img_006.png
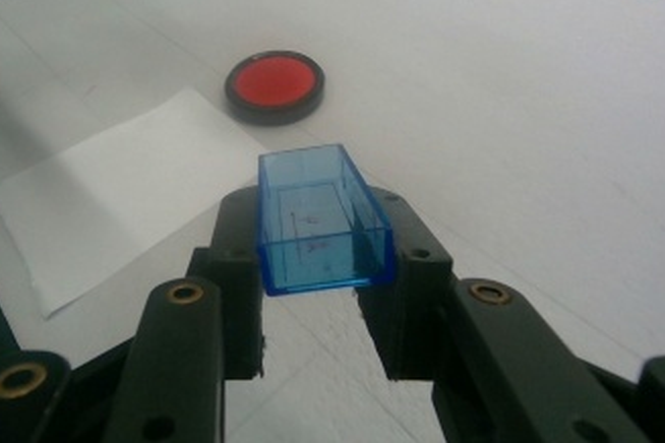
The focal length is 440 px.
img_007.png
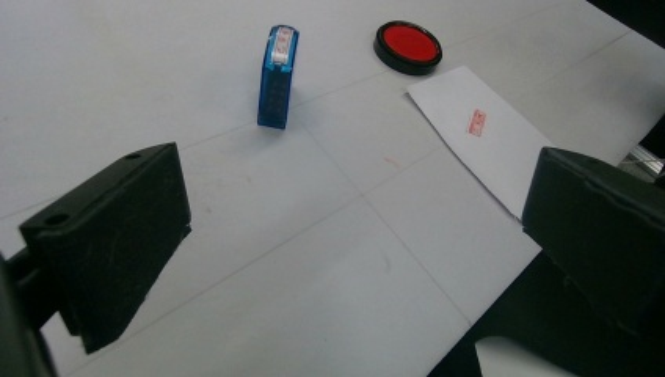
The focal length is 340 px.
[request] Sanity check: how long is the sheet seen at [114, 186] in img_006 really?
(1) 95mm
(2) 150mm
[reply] (2) 150mm
